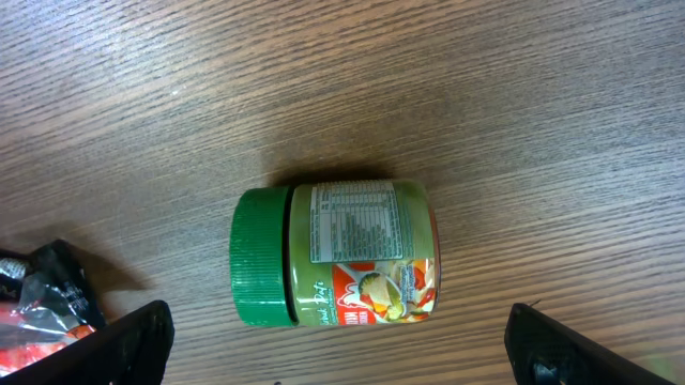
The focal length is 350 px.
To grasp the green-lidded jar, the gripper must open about 3.3 inches.
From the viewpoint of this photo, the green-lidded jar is 5.3 inches away.
